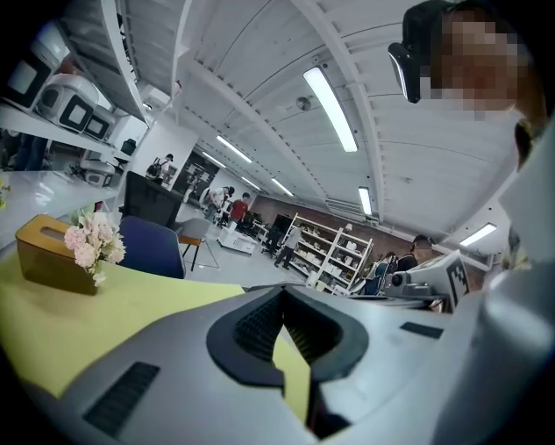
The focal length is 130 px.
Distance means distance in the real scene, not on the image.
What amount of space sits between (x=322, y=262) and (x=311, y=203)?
89.18 inches

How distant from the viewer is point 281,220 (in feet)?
16.332

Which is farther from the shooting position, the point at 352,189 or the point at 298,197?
the point at 298,197

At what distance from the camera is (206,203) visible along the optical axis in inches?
113.62

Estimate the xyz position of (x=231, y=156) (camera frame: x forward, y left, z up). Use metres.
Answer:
(4.670, 1.772, 2.547)

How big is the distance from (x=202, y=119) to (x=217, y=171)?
78.11 inches

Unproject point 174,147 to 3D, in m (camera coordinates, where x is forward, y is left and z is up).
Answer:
(3.608, 3.676, 2.658)

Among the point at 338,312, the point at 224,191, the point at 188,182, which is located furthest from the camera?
the point at 188,182

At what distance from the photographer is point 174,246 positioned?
599 mm

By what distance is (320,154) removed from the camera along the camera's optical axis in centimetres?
267.5

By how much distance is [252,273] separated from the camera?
2721 millimetres

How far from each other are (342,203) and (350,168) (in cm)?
177.4

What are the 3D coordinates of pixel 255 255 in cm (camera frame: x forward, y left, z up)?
(394.8, 66.8, -101.8)

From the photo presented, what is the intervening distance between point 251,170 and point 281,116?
10.025 feet

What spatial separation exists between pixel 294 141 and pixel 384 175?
6.733ft

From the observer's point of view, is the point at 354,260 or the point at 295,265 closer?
the point at 354,260

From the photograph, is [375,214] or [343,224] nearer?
[375,214]

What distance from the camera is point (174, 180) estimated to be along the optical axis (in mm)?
4074

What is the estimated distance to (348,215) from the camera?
4315 mm

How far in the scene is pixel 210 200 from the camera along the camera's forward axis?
9.347ft

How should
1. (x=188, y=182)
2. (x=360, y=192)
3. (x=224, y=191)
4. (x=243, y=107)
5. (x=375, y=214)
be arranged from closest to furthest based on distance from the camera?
(x=243, y=107) < (x=360, y=192) < (x=224, y=191) < (x=375, y=214) < (x=188, y=182)

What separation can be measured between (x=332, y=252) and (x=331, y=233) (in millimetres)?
662

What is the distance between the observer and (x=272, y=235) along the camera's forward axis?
15.530 feet
